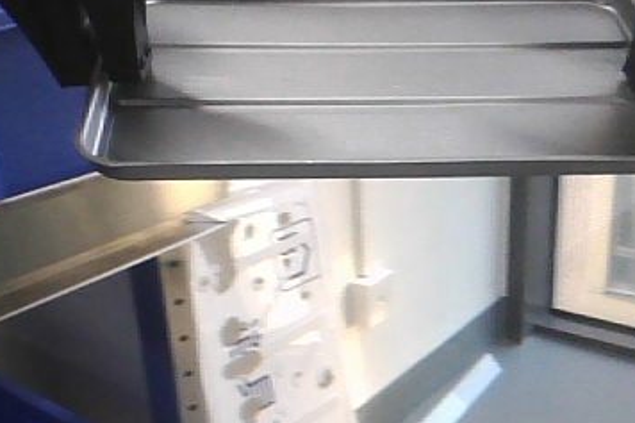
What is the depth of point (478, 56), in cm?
38.5
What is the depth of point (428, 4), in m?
0.415
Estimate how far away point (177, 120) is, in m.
0.339
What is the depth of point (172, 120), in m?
0.338
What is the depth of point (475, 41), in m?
0.388
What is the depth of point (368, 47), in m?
0.384
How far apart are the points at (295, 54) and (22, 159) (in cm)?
46.8
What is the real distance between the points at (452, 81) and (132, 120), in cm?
13.1
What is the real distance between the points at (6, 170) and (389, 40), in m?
0.480
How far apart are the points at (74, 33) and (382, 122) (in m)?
0.124
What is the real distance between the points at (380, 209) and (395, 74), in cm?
145.9
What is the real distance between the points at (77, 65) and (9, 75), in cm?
43.6
